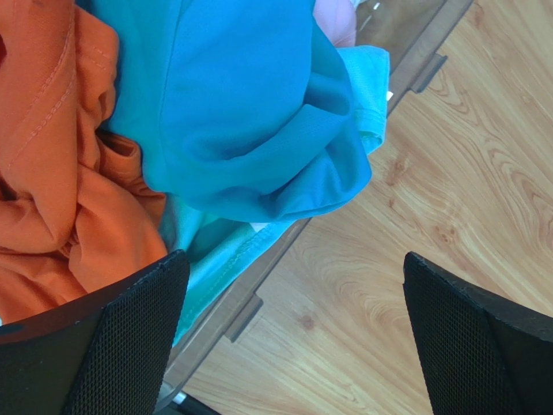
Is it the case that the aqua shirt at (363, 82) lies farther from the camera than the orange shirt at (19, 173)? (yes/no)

yes

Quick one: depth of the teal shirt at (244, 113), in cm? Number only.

19.4

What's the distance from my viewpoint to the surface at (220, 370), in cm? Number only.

34.5

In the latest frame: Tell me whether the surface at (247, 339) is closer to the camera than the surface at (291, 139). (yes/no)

no

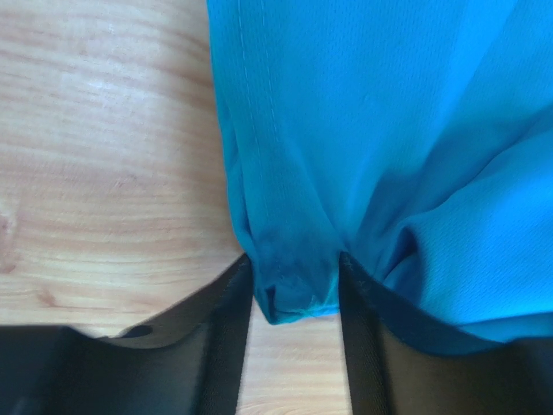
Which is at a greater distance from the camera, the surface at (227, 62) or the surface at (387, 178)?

surface at (387, 178)

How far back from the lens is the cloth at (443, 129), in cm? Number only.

12.9

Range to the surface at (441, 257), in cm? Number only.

12.5

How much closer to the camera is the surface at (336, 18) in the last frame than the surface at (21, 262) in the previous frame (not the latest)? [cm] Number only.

10.0

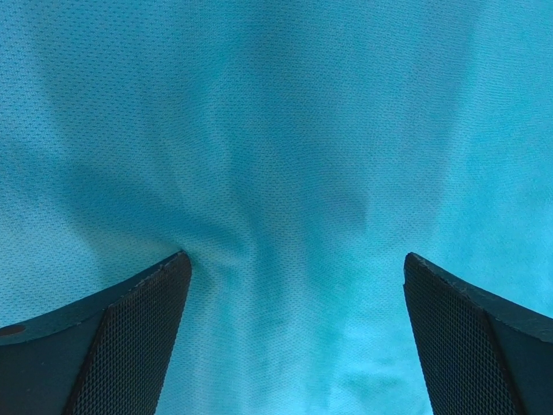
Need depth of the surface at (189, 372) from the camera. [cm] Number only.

17.4

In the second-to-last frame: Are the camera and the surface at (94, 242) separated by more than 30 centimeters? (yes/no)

no

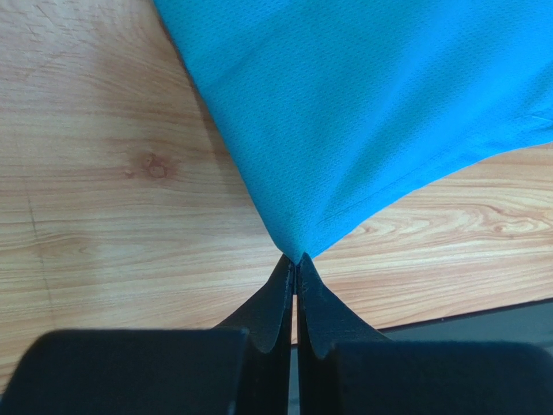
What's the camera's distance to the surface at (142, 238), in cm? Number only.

14.9

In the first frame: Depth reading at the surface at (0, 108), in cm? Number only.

17.9

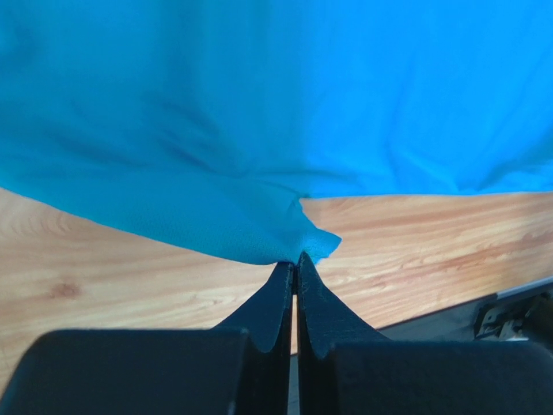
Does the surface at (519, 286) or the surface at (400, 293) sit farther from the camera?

surface at (519, 286)

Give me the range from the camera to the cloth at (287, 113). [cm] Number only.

24.6

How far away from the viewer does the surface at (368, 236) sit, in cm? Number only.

32.0

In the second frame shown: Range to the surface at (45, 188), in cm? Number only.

12.5

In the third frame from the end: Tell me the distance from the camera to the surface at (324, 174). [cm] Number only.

14.8

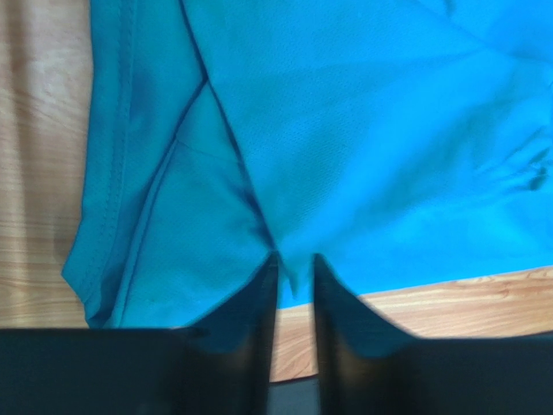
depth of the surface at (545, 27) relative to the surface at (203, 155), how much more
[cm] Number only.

3.7

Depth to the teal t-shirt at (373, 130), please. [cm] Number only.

18.4

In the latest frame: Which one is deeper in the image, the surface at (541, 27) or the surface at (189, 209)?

surface at (541, 27)

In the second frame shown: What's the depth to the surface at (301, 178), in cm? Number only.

12.7

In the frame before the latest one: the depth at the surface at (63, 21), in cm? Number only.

18.6

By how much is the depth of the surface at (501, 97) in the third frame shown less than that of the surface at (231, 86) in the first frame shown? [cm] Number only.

3.5

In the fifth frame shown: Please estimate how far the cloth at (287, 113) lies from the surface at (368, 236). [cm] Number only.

13.5

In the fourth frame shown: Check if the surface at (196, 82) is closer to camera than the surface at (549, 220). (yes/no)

yes

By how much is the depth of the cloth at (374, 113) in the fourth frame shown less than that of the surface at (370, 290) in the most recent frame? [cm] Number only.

10.9

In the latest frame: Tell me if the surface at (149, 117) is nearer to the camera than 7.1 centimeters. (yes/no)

no

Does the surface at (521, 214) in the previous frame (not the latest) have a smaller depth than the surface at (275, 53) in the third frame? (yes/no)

no

